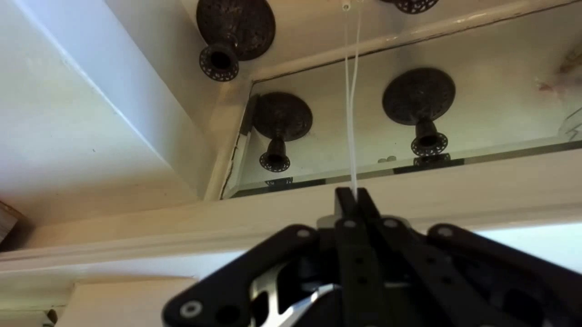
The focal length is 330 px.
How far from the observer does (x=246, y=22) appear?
1.238ft

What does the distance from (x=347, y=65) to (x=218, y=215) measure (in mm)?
244

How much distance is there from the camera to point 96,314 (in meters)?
0.27

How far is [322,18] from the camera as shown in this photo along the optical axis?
38.0 cm

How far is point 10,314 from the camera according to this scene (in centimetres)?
31.9

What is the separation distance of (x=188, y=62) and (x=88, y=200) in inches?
7.00

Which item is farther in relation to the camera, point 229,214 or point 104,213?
point 104,213

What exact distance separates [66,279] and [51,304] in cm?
4.1

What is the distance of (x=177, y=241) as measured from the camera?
0.809 ft

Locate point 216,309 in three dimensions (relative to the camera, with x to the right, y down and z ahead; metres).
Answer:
(-0.020, 0.037, 0.085)

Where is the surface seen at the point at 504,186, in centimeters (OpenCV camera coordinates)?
(13.4, 1.3, 21.1)

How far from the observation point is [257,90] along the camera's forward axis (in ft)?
1.45

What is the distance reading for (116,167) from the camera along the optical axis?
0.28m

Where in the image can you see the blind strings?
(350, 104)

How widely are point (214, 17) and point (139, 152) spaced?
199mm

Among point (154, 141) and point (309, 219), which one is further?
point (154, 141)

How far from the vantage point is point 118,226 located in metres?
0.32

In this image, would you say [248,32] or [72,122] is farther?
[248,32]
